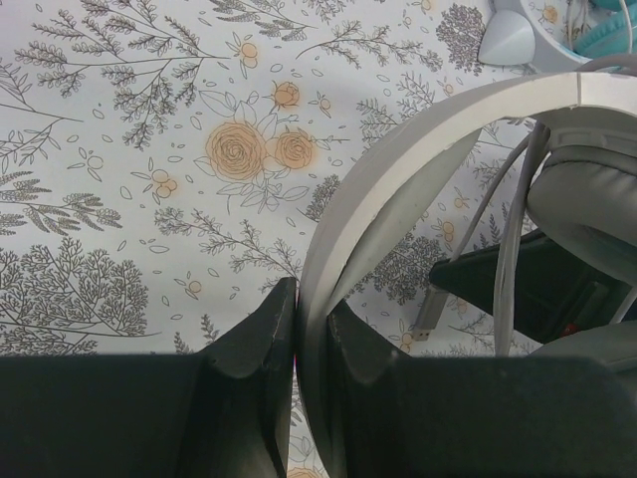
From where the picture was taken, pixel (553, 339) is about 24 centimeters away.
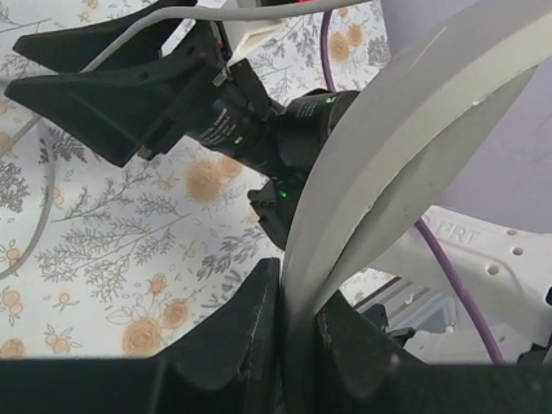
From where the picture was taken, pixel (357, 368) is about 7 centimeters away.
